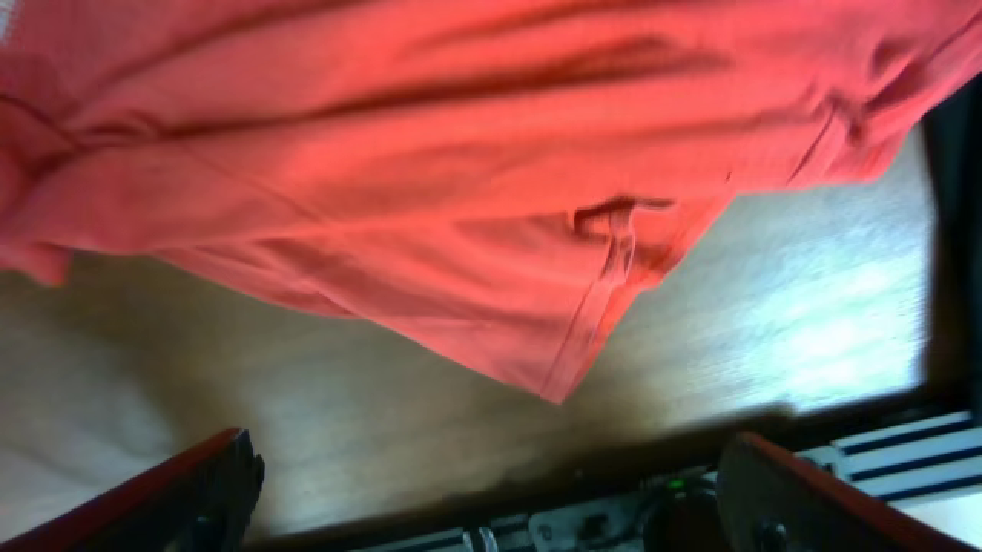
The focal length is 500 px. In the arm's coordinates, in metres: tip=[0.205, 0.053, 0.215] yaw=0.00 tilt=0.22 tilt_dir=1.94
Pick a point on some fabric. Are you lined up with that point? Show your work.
Fabric: at (445, 167)
Where the gripper would land: (517, 249)
Offset right in the image ≈ -0.044 m
Offset up in the image ≈ 0.050 m
Image right, in the arm's axes = (cos(yaw), sin(yaw)) = (cos(0.00), sin(0.00)) = (1.000, 0.000)
Image up, in the arm's axes = (-sin(yaw), cos(yaw)) = (0.000, 1.000)
Move = offset right × image right + offset up × image up = -0.044 × (1.000, 0.000) + 0.050 × (0.000, 1.000) = (-0.044, 0.050) m
Target = tip + move = (0.205, 0.053) + (-0.044, 0.050) = (0.161, 0.103) m
Length of the move = √((-0.044)² + 0.050²) = 0.067 m
Lined up (within 0.02 m)? 0.067 ≥ 0.02, so no
